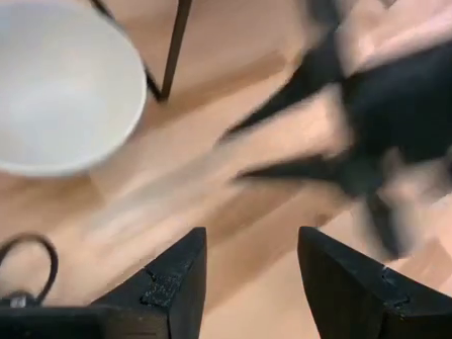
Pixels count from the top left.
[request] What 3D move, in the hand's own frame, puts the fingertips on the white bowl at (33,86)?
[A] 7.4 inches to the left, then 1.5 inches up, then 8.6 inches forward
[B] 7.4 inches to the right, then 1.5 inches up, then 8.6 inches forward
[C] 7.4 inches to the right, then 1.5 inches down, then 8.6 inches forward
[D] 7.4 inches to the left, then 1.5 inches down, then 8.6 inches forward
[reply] [A] 7.4 inches to the left, then 1.5 inches up, then 8.6 inches forward
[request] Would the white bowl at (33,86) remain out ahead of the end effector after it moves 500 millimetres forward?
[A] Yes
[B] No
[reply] [B] No
